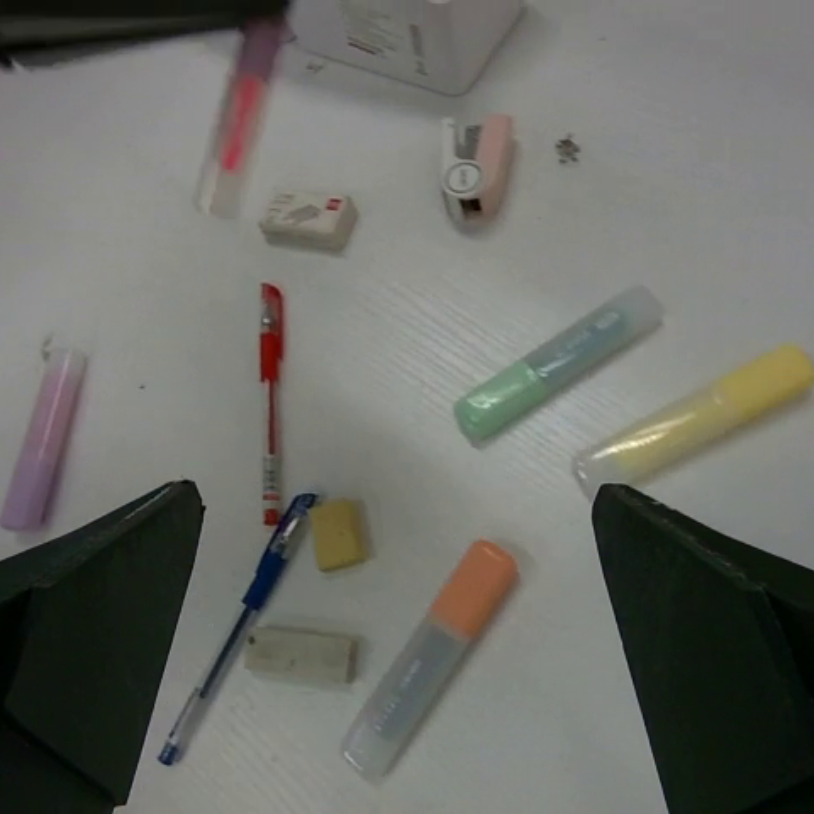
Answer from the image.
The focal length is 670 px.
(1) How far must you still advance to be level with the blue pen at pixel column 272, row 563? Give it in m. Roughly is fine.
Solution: Roughly 0.08 meters
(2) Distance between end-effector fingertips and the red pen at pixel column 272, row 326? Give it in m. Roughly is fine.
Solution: Roughly 0.27 meters
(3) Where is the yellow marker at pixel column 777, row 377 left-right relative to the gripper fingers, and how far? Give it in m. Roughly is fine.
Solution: 0.18 meters to the right
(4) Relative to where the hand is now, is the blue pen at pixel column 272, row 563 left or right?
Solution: Left
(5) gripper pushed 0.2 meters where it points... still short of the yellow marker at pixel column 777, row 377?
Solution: No
